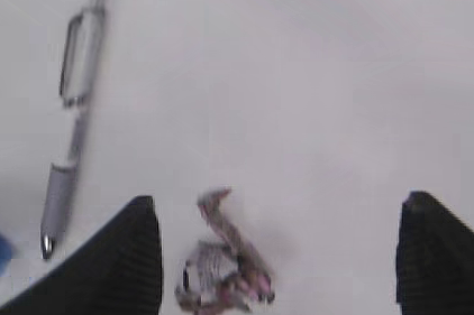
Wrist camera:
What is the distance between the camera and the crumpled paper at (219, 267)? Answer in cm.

I'd estimate 28.7 cm.

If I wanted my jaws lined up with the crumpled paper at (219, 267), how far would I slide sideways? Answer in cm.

Best guess: 2.8 cm to the left.

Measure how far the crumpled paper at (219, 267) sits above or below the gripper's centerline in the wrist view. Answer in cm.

Jog 12.8 cm down.

